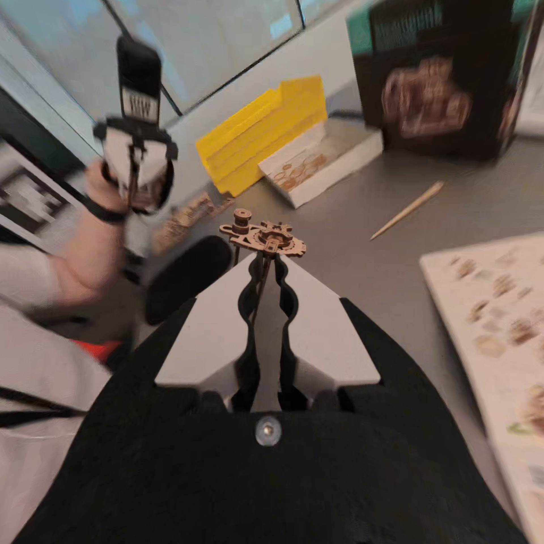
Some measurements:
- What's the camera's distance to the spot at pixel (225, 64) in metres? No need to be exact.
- ~2.3 m
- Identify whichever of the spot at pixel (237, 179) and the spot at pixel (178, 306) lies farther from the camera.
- the spot at pixel (237, 179)
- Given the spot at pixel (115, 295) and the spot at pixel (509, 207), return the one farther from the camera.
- the spot at pixel (115, 295)
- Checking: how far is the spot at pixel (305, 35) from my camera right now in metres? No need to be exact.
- ~2.3 m
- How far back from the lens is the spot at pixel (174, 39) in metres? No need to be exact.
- ~2.1 m
